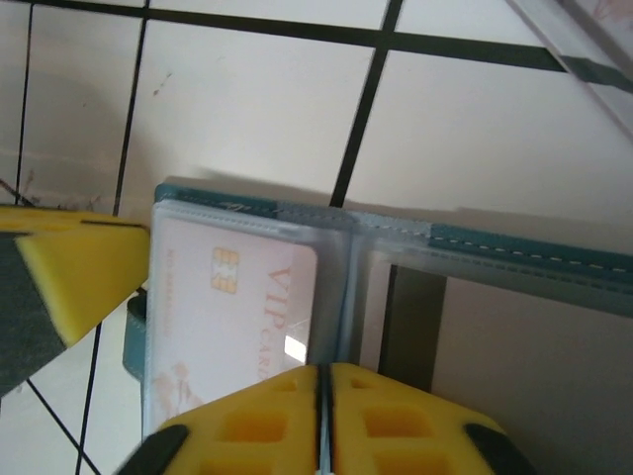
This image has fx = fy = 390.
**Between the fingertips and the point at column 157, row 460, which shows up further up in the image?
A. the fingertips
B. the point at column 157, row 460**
A. the fingertips

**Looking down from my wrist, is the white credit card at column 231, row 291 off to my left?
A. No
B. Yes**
B. Yes

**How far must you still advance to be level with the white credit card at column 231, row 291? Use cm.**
1.8 cm

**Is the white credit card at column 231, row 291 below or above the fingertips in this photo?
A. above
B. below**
A. above

